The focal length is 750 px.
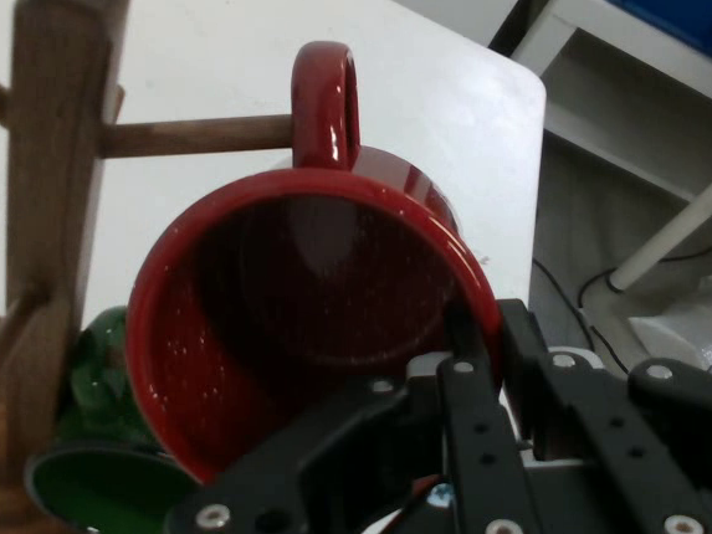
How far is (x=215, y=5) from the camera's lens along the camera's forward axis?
656 millimetres

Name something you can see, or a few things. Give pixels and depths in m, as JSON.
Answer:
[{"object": "wooden peg", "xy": [189, 139], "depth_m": 0.210}]

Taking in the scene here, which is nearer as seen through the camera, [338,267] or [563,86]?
[338,267]

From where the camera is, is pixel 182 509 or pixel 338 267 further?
pixel 338 267

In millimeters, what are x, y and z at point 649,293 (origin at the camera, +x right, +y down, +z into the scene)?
(573, 52, 1473)

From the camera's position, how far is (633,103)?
1.453 m

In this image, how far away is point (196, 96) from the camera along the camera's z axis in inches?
23.27

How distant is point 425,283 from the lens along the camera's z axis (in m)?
0.233

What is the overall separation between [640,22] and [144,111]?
34.04 inches

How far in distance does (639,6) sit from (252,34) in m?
0.730

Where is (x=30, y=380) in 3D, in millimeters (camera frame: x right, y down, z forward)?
(-130, 45, 305)

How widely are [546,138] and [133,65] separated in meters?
1.201

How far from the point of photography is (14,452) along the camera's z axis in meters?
0.368

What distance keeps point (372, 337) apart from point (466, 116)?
502mm

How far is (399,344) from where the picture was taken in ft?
0.802

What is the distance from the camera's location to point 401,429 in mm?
140

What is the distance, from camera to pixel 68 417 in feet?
1.043

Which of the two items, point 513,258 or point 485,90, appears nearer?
point 513,258
